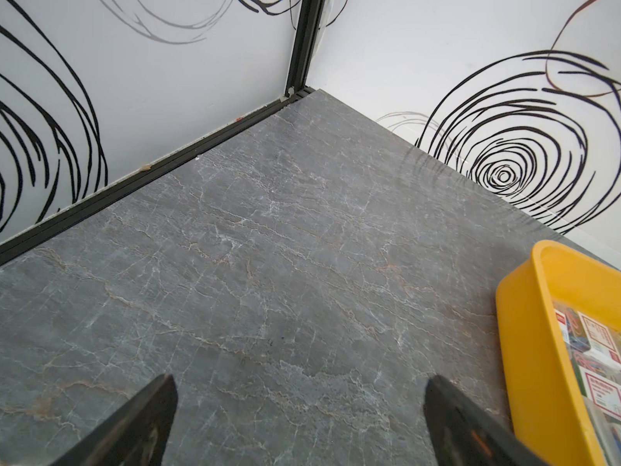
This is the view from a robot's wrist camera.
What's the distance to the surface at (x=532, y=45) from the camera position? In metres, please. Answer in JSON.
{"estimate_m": 0.397}
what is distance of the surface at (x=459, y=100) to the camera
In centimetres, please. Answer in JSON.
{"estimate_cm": 46.8}
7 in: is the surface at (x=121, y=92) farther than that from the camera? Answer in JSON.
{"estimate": true}
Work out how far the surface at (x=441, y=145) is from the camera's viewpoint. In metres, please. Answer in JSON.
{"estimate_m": 0.514}
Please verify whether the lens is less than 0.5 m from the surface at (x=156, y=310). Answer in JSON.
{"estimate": true}
